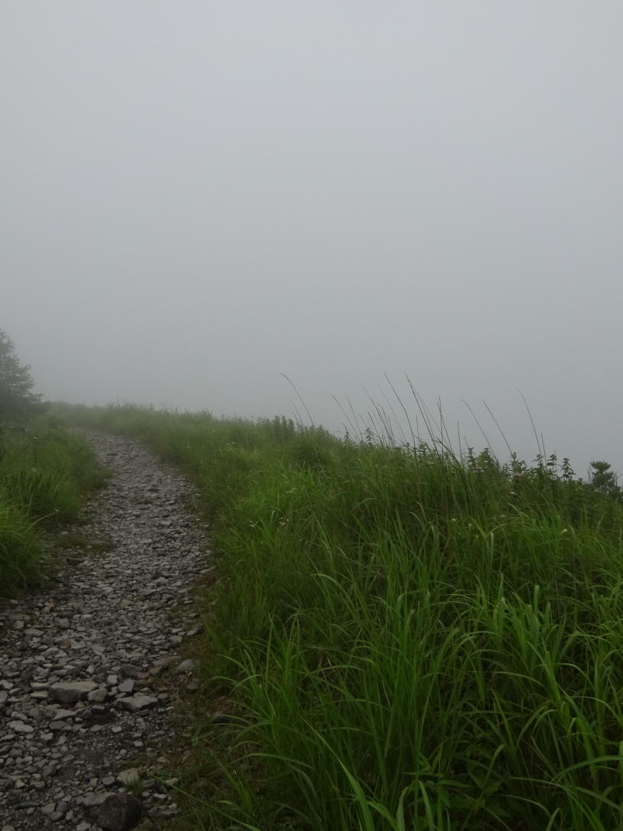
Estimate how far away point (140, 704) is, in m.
3.473
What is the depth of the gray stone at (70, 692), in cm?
356.6
